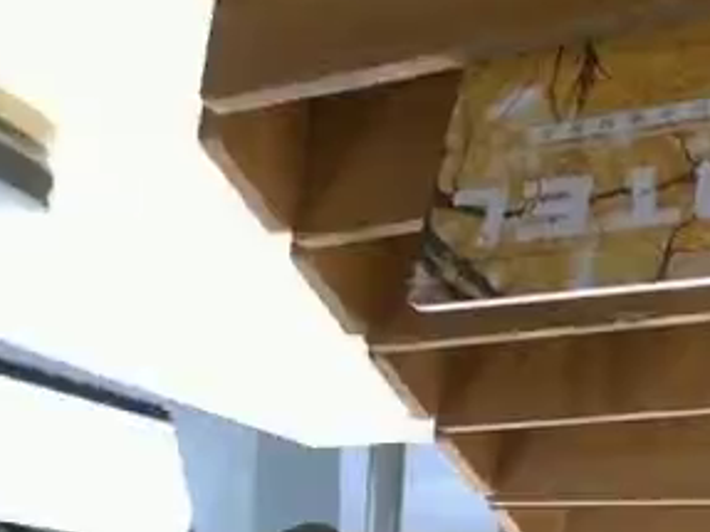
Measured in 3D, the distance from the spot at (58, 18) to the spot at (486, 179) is 19.4 cm.
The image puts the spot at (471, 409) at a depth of 19.1 cm.
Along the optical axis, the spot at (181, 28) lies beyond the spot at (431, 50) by 14.8 cm.
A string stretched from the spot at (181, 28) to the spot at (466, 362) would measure 12.9 cm.
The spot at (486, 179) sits 11.6 cm from the camera.
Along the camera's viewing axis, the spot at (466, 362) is 19.5 cm out.
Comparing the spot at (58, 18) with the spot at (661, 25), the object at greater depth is the spot at (58, 18).
